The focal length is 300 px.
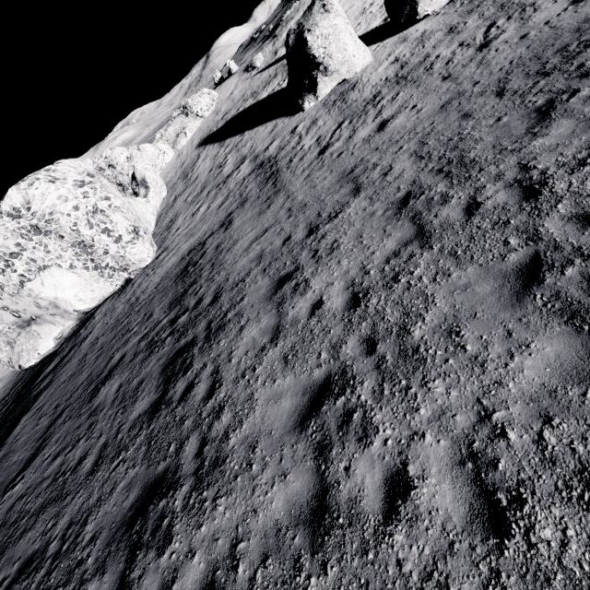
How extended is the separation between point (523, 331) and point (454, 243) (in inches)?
96.1

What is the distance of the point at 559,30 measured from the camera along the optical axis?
10.1 m

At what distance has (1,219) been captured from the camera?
15.2m

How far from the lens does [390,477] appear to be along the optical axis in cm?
396

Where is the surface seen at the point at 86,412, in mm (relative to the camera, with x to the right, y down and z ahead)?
(-7471, 4205, 10555)

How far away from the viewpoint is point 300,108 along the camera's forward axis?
21047mm

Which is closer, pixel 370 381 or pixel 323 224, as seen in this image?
pixel 370 381

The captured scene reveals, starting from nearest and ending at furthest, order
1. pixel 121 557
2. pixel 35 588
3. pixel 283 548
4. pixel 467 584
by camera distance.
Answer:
pixel 467 584 → pixel 283 548 → pixel 121 557 → pixel 35 588

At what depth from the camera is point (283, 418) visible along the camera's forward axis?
5.55m

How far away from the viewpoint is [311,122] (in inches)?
737

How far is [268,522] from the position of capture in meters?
4.45

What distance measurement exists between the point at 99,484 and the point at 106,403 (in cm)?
332

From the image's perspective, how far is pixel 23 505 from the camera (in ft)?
28.8

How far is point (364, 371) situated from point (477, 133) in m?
7.96

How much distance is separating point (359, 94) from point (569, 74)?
455 inches

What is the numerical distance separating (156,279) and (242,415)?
1265 centimetres

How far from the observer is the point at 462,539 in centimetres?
321

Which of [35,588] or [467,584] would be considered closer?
[467,584]

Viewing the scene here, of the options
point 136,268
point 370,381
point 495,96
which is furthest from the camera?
point 136,268

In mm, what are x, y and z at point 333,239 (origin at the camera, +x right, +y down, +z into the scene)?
(1151, -1678, 8875)

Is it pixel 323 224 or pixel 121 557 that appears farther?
pixel 323 224

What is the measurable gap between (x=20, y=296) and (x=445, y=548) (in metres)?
22.1

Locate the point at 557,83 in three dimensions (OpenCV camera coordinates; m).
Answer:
(7.17, -5.78, 8.06)
